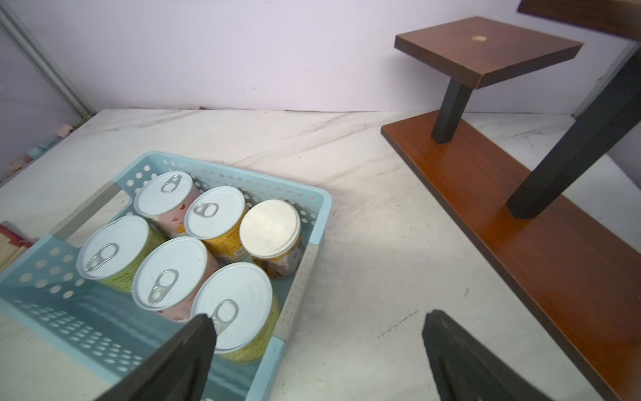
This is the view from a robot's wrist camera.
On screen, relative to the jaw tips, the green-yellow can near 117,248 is higher.
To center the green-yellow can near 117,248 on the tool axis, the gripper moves 0.23 m left and 0.08 m down.
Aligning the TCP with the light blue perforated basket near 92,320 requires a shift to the left.
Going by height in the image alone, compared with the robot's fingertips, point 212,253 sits higher.
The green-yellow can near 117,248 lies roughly 0.28 m from the fingertips.
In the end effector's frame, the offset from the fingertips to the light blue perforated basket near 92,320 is 0.27 m left, 0.16 m down and 0.11 m forward.
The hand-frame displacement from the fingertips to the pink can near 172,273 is 0.15 m left, 0.09 m down and 0.11 m forward.
